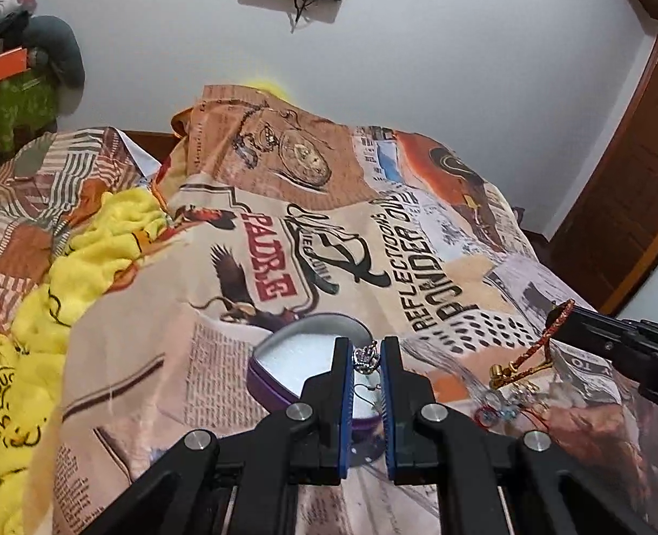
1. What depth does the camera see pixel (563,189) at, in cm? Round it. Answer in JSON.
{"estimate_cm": 182}
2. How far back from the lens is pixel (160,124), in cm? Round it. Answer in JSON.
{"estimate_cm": 128}
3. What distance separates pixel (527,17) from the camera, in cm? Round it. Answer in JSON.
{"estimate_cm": 107}
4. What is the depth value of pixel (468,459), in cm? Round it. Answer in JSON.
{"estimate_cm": 6}
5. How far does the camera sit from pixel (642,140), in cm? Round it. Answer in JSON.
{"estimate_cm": 121}
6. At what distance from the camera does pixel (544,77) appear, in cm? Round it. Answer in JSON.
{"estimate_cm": 130}
